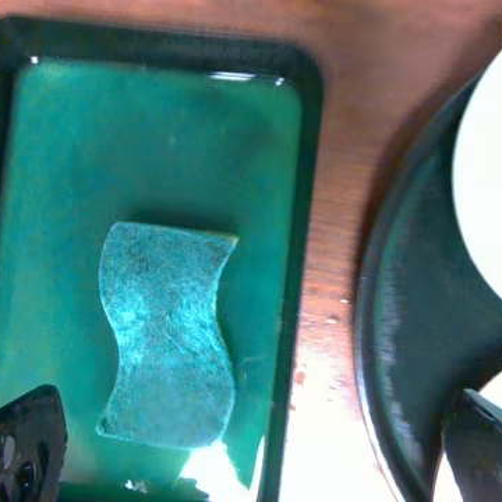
[request] The green tray @ (x=128, y=124) within 0.3 metres of the fingers' ends?
[reply] Yep
[request] Is the target, the grey speckled sponge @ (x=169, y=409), left or right of where the fingers are? Reply in plain English.
[reply] The answer is left.
[request] how far is the hand from the black tray @ (x=441, y=335) at the finger tips
Give it in m. Reply in plain English.
[reply] 0.201 metres from the fingertips.
[request] how far do I still have to push forward to be even with the grey speckled sponge
Give it in m. Reply in plain English.
[reply] Around 0.107 metres forward.
